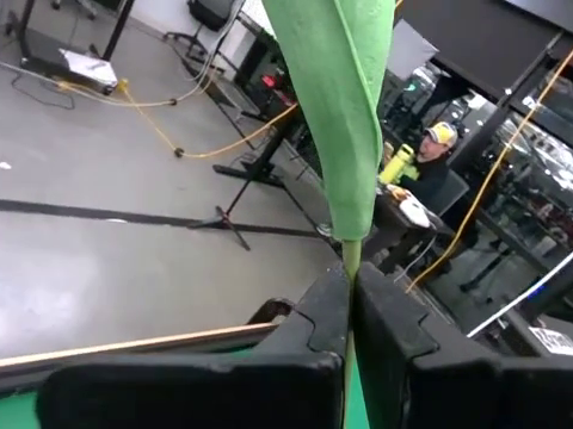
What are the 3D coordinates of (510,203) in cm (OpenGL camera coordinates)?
(186.3, 9.4, -309.0)

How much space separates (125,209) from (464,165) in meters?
2.575

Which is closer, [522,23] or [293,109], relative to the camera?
[293,109]

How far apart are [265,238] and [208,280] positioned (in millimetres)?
672

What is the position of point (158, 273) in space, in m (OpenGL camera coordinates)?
(-0.574, -0.266, -1.772)

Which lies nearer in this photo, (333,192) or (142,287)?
(333,192)

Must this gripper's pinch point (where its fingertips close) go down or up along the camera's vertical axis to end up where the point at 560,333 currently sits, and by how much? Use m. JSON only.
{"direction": "down", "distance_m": 0.289}

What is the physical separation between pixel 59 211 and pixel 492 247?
3.112 m

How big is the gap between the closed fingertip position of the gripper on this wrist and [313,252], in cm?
265.7

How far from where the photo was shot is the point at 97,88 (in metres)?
2.772

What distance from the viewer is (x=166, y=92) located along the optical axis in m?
3.540

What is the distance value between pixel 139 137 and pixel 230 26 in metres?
2.431

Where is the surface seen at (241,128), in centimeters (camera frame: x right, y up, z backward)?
(-43.3, 84.5, -382.6)

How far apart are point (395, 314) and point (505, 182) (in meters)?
3.543

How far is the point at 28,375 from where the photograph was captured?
1.156ft

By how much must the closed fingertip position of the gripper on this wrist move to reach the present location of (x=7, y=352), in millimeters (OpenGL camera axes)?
(-842, -389, -1078)

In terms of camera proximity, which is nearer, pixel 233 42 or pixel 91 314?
pixel 91 314

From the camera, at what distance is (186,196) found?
2.408 meters

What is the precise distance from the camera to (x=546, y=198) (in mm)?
2954

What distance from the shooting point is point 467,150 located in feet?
10.006

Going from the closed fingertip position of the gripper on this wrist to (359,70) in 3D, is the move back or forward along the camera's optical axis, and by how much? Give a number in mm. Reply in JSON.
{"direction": "back", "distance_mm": 22}

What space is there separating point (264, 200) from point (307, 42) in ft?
9.384

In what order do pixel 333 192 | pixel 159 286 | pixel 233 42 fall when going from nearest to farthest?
1. pixel 333 192
2. pixel 159 286
3. pixel 233 42

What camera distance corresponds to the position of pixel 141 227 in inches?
77.23

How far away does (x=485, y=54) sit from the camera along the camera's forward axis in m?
2.908

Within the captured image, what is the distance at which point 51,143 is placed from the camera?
2.095 metres

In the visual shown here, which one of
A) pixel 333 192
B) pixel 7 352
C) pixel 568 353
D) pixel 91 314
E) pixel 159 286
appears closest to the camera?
pixel 333 192
